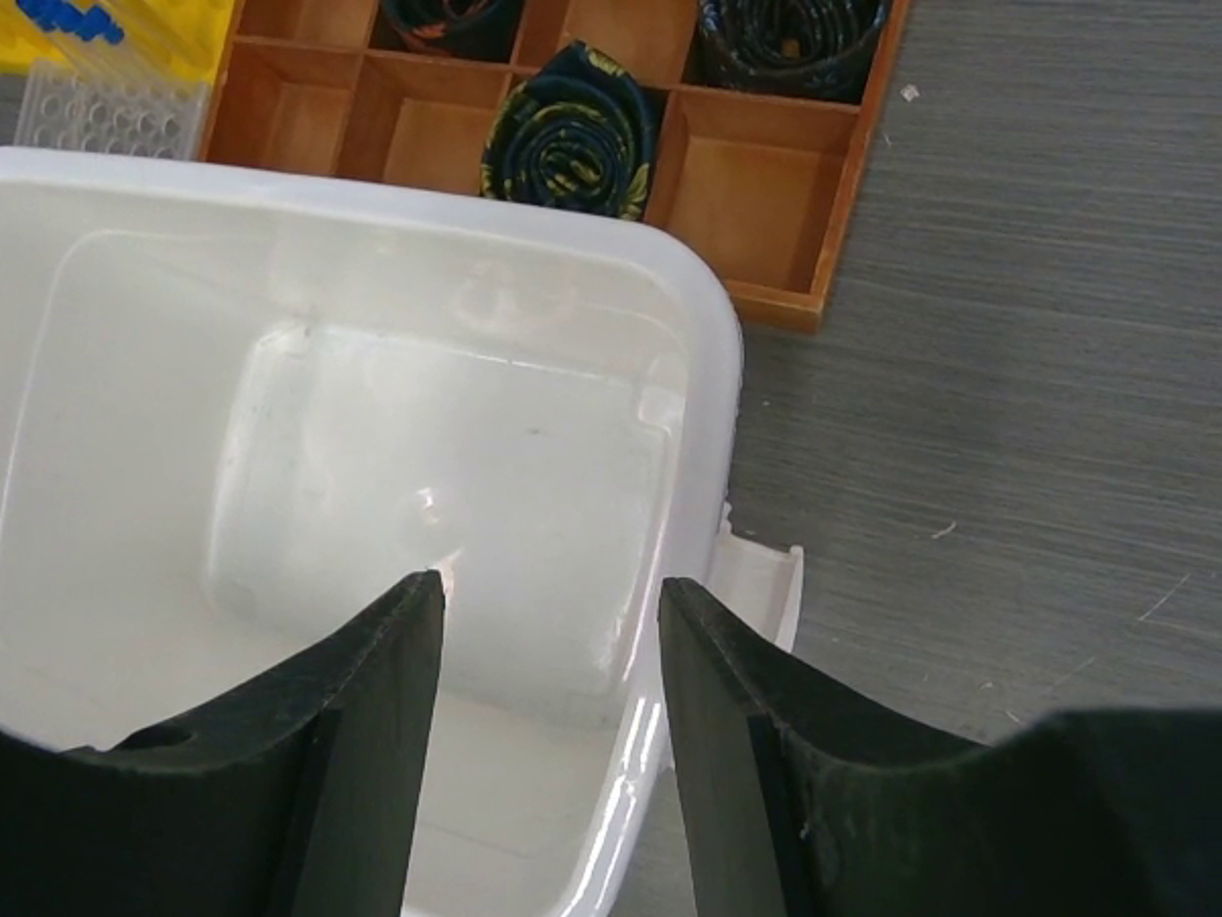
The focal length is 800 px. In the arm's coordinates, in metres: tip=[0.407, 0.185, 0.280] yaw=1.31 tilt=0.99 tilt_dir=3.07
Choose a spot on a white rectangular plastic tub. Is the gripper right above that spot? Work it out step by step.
White rectangular plastic tub: pixel (230, 397)
Going straight down, the gripper lands at: (698, 580)
Error right in the image ≈ -0.276 m
Error up in the image ≈ 0.108 m
Image right, in the arm's axes = (cos(yaw), sin(yaw)) = (cos(1.31), sin(1.31)) = (0.258, 0.966)
Image up, in the arm's axes = (-sin(yaw), cos(yaw)) = (-0.966, 0.258)
Move = error right * image right + error up * image up = -0.276 * (0.258, 0.966) + 0.108 * (-0.966, 0.258) = (-0.176, -0.239) m
Target = tip + move = (0.407, 0.185) + (-0.176, -0.239) = (0.231, -0.054) m
Distance to move = sqrt((-0.176)^2 + (-0.239)^2) = 0.297 m
Lined up (within 0.02 m)? 0.297 >= 0.02, so no
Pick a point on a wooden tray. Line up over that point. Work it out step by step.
Wooden tray: pixel (320, 96)
Going straight down, the gripper lands at: (698, 580)
Error right in the image ≈ -0.214 m
Error up in the image ≈ 0.283 m
Image right, in the arm's axes = (cos(yaw), sin(yaw)) = (cos(1.31), sin(1.31)) = (0.258, 0.966)
Image up, in the arm's axes = (-sin(yaw), cos(yaw)) = (-0.966, 0.258)
Move = error right * image right + error up * image up = -0.214 * (0.258, 0.966) + 0.283 * (-0.966, 0.258) = (-0.329, -0.134) m
Target = tip + move = (0.407, 0.185) + (-0.329, -0.134) = (0.078, 0.051) m
Distance to move = sqrt((-0.329)^2 + (-0.134)^2) = 0.355 m
Lined up before moving (within 0.02 m)? 0.355 >= 0.02, so no
